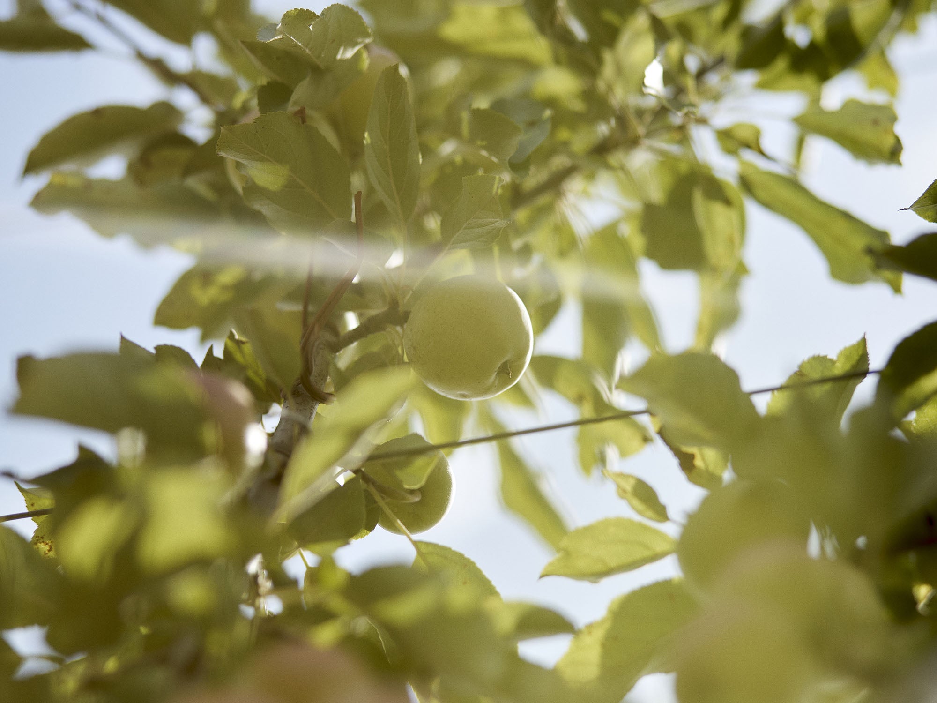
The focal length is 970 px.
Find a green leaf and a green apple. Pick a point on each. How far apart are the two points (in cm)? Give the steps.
Green leaf: pixel (112, 394), depth ≈ 35.5 cm
Green apple: pixel (468, 337), depth ≈ 51.9 cm
Offset across the image ≈ 13.2 cm
Depth offset = 51.9 − 35.5 = 16.4 cm
Total distance = √(offset across the image² + depth offset²) = √(13.2² + 16.4²) = 21.1 cm
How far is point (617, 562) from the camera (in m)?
0.450
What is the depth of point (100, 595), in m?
0.339
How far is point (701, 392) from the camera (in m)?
0.383
